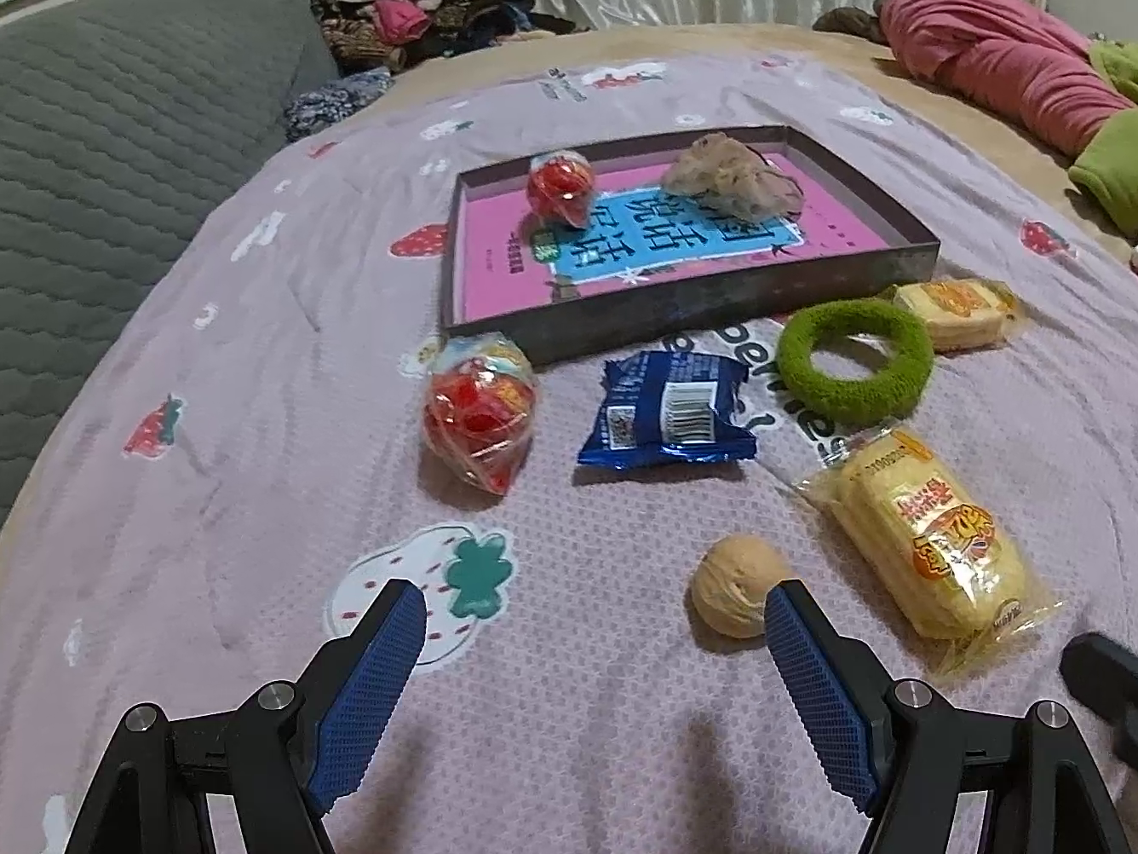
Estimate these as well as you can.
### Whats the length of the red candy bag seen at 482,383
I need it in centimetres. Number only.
6.4

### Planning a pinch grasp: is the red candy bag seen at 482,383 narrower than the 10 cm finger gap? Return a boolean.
true

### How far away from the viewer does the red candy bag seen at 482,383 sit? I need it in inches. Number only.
8.0

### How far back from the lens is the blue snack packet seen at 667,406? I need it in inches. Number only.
8.3

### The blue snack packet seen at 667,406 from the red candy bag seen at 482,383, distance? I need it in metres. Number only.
0.074

